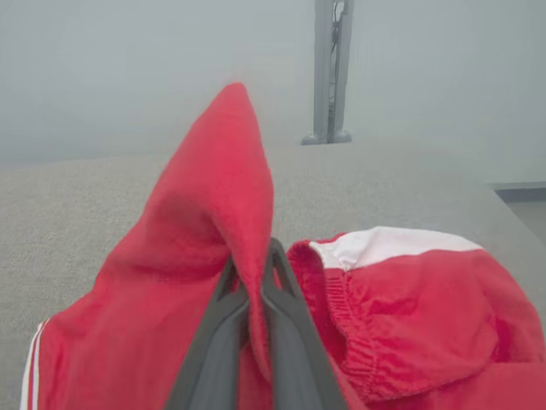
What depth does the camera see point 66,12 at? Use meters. roughly 0.606 meters
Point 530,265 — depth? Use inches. roughly 10.5 inches
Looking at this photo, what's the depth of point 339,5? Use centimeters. roughly 61.3 centimeters
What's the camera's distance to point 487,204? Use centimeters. roughly 32.2 centimeters
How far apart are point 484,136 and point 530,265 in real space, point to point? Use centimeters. roughly 60.3 centimeters
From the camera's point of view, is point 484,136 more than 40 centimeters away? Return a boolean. true
